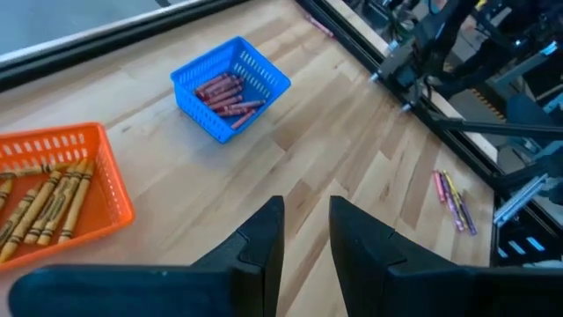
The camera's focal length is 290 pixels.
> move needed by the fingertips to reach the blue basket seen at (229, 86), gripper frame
Left by 97 mm; up by 11 mm; forward by 368 mm.
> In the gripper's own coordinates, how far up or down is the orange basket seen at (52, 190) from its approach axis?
Down by 69 mm.
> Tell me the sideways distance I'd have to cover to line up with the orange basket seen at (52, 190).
Left by 242 mm.
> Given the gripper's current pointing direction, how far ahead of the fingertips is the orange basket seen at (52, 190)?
Roughly 158 mm.
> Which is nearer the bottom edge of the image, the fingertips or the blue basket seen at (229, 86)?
The fingertips.
